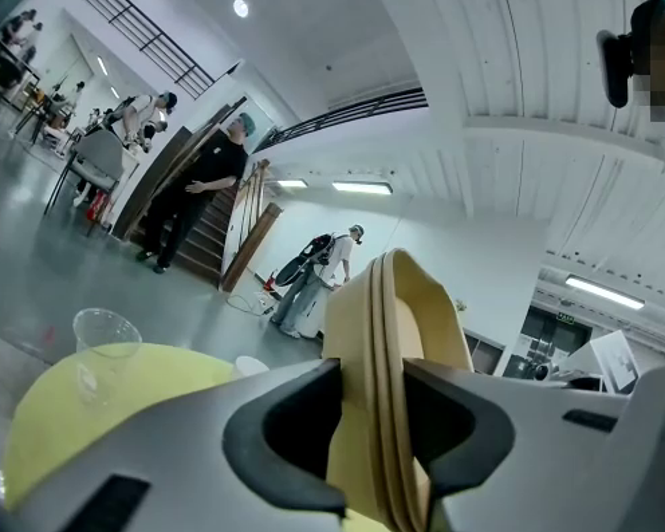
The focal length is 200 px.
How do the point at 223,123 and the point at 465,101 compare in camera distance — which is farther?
the point at 223,123

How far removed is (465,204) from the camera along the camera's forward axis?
77.24 inches

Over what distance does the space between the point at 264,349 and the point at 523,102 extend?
9.485ft

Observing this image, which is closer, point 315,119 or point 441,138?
point 441,138

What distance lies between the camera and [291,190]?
532.2 cm

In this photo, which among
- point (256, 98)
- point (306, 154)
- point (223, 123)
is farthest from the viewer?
point (256, 98)

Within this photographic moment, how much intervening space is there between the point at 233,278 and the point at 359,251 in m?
1.763

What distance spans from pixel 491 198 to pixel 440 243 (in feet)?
2.698

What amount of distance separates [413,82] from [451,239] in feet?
14.281

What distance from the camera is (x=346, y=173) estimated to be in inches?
129.83

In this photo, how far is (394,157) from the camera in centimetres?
230.8

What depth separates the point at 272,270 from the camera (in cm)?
424.7

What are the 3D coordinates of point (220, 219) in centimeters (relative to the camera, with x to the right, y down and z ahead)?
(-182.1, -74.0, 309.3)

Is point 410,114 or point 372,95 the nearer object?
point 410,114

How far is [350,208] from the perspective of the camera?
3.549 meters

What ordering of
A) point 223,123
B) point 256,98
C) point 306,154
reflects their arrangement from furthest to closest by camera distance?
point 256,98, point 223,123, point 306,154

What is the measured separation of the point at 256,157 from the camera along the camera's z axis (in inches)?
186.32

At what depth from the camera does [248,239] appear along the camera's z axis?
2469 millimetres

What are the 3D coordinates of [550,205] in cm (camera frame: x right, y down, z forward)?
(222.1, -63.1, 131.7)

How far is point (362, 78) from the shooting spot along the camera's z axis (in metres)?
4.118

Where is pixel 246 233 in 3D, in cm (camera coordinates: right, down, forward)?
(-127.8, -46.4, 290.6)

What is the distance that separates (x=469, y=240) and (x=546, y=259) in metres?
1.337

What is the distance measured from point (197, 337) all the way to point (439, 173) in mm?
2884
